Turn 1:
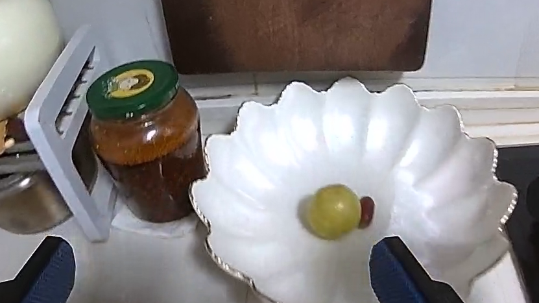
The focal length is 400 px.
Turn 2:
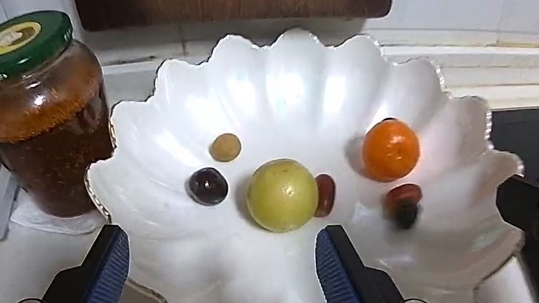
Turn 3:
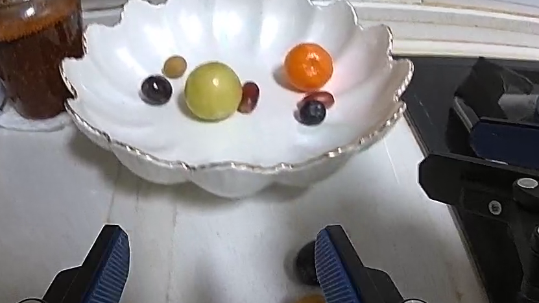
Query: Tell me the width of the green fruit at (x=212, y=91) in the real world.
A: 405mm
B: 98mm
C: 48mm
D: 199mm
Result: C: 48mm
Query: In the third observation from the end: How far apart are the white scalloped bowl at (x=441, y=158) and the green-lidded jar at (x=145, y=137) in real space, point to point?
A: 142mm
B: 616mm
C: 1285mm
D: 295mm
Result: D: 295mm
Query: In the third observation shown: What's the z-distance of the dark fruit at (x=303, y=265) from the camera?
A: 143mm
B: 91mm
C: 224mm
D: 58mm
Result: C: 224mm
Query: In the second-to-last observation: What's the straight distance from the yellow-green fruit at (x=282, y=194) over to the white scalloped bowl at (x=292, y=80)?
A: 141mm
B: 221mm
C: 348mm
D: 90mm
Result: A: 141mm
